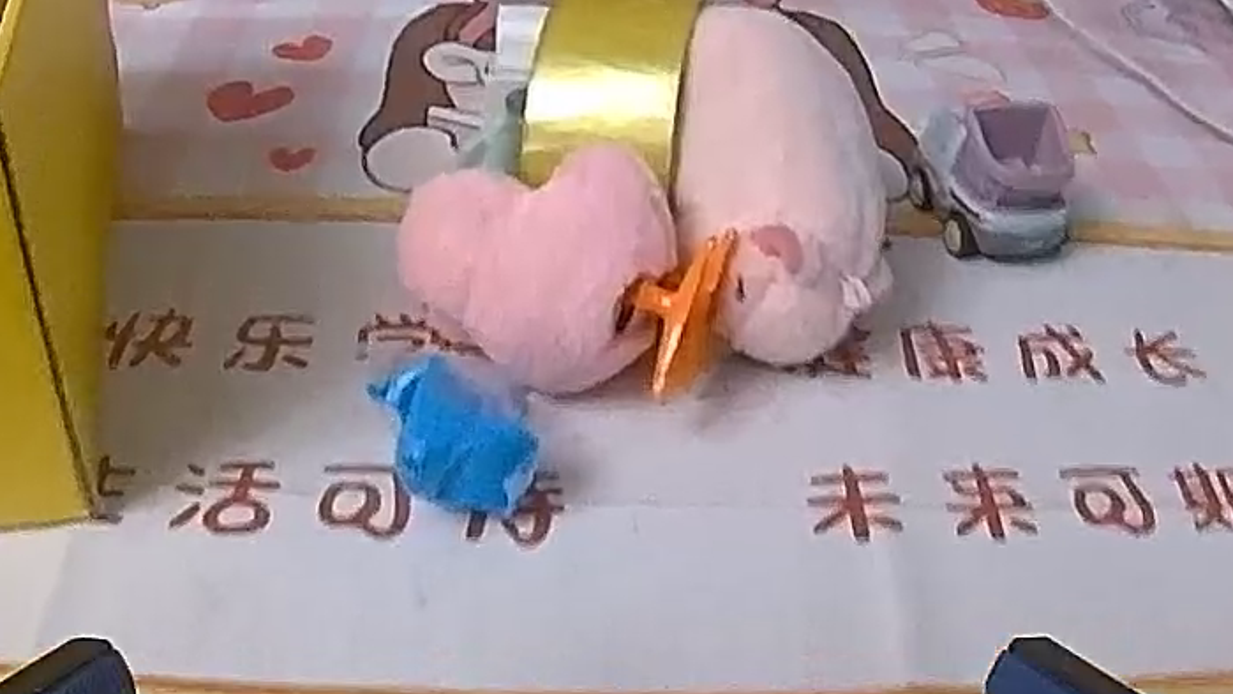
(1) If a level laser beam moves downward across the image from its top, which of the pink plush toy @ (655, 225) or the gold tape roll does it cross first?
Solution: the gold tape roll
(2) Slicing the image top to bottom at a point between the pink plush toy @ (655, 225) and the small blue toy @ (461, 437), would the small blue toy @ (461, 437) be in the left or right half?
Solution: left
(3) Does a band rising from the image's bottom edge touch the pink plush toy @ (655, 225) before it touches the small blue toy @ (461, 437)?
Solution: no
